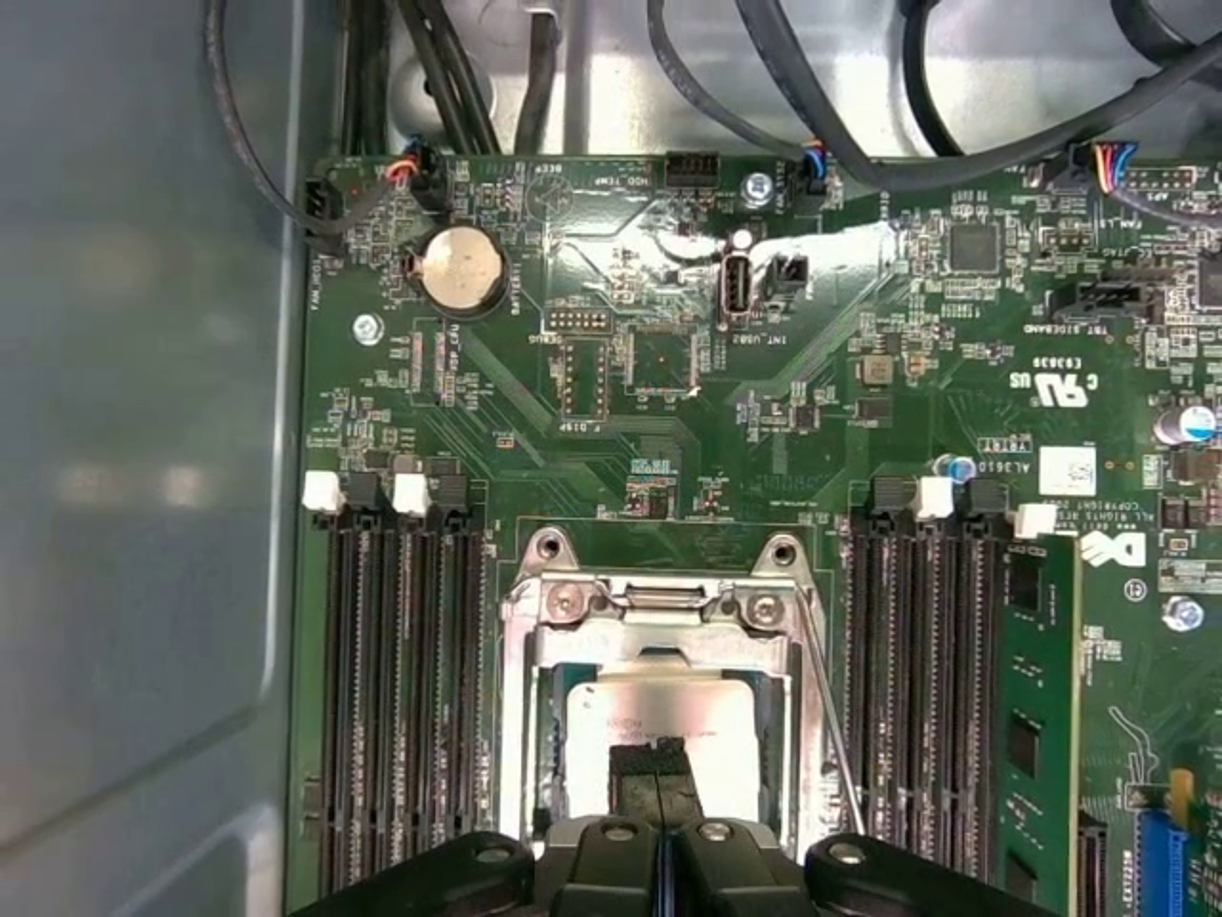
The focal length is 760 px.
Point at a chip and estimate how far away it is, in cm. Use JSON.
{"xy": [974, 239], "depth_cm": 18.0}
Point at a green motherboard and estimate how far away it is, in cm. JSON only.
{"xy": [669, 362], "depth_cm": 18.3}
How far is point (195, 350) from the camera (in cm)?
14.8
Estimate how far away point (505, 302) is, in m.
0.185
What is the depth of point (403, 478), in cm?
16.7
